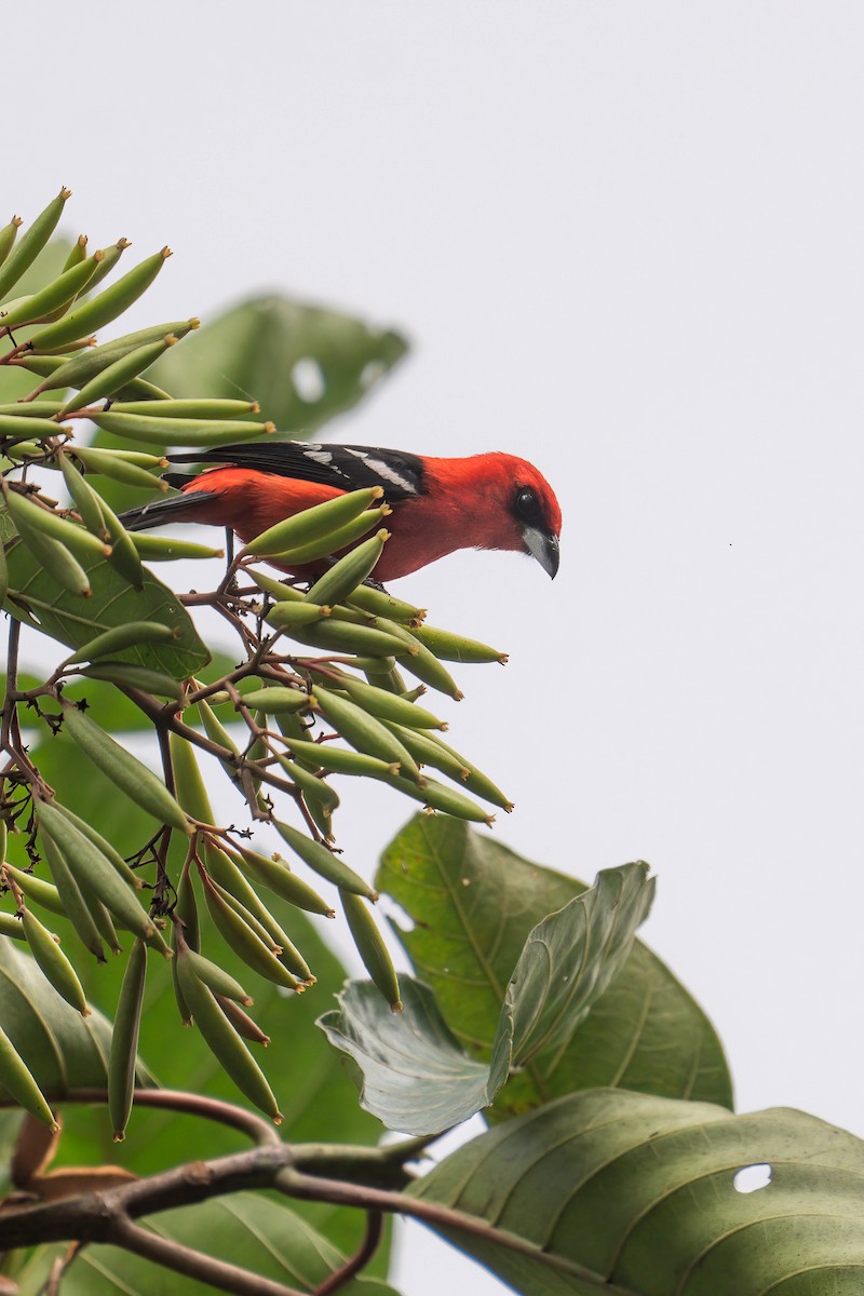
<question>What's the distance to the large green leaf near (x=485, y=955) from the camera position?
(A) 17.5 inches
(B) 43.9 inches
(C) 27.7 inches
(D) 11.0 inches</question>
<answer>(C)</answer>
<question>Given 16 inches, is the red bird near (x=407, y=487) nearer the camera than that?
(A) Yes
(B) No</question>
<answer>(B)</answer>
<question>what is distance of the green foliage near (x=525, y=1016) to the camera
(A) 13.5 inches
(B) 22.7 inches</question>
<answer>(B)</answer>
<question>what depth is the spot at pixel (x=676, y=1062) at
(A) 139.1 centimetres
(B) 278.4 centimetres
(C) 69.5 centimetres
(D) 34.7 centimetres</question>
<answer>(C)</answer>
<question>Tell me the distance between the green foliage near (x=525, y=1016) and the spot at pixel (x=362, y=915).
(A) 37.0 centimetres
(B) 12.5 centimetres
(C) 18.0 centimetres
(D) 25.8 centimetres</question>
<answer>(B)</answer>
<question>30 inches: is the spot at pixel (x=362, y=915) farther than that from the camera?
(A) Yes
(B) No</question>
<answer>(B)</answer>
